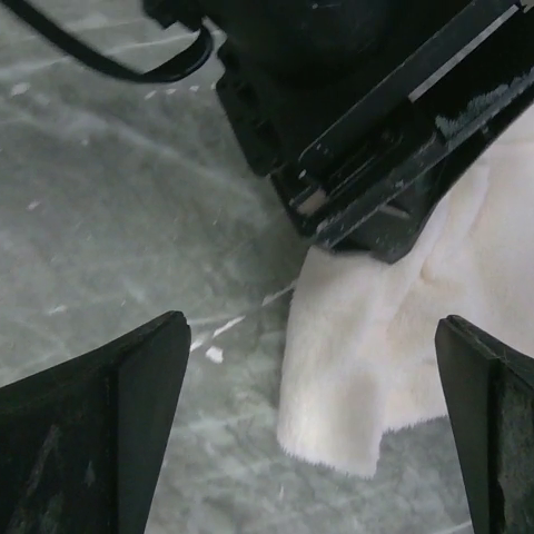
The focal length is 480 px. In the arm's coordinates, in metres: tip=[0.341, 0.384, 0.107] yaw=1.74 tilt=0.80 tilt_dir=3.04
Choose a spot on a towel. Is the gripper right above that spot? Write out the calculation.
Towel: at (532, 258)
Going straight down, the gripper lands at: (267, 281)
Gap right in the picture ~ 0.143 m
Gap up in the picture ~ 0.010 m
Picture right, in the arm's axes = (cos(yaw), sin(yaw)) = (cos(1.74), sin(1.74)) = (-0.168, 0.986)
Picture up, in the arm's axes = (-sin(yaw), cos(yaw)) = (-0.986, -0.168)
Move = gap right * picture right + gap up * picture up = 0.143 * (-0.168, 0.986) + 0.010 * (-0.986, -0.168) = (-0.034, 0.139) m
Goal = tip + move = (0.341, 0.384) + (-0.034, 0.139) = (0.307, 0.523) m
Length of the move = sqrt((-0.034)**2 + 0.139**2) = 0.143 m
Lined up (within 0.02 m)? 0.143 >= 0.02, so no
